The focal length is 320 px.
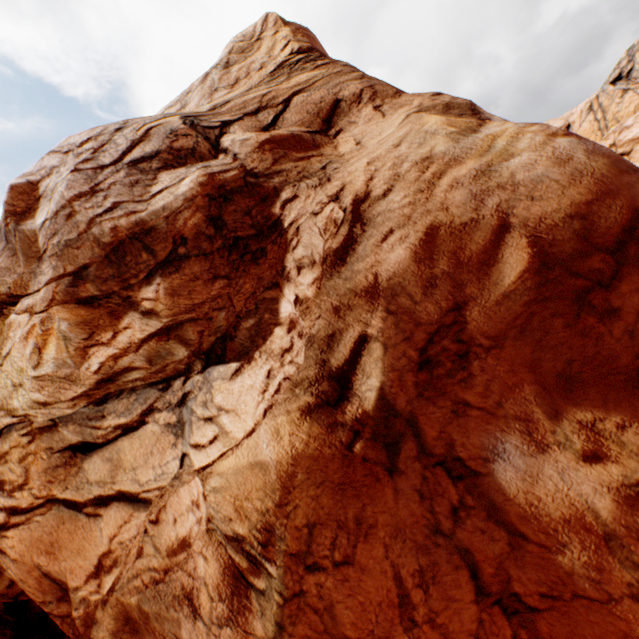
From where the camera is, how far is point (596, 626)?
555 cm

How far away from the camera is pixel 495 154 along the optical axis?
6918 mm

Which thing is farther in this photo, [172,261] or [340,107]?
[340,107]

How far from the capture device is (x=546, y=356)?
20.1 ft

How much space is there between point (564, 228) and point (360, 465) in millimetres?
5851

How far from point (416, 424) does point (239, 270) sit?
585cm

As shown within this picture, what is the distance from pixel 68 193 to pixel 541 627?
15.6 metres

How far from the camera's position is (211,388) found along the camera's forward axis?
25.5ft

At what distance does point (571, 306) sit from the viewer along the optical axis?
19.4 feet

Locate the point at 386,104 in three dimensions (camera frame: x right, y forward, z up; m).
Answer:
(2.25, 10.66, 7.18)

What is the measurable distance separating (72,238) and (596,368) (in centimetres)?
1374

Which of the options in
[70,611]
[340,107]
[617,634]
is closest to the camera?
[617,634]

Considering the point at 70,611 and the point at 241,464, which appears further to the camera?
the point at 70,611

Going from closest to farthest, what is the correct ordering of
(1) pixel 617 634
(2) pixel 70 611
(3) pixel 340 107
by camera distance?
1. (1) pixel 617 634
2. (2) pixel 70 611
3. (3) pixel 340 107

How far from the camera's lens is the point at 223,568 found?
5.97 m

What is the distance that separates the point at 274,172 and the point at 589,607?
38.3 feet

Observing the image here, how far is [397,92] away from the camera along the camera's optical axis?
11.2 metres

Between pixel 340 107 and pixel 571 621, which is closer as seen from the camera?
pixel 571 621

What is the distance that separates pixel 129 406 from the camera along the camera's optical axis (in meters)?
8.32

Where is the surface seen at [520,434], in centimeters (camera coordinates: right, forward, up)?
(384, 610, -220)

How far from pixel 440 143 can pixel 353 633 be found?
10160 mm

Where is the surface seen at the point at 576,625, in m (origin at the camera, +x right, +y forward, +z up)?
(4.56, 5.66, -5.43)

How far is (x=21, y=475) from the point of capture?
27.5 ft
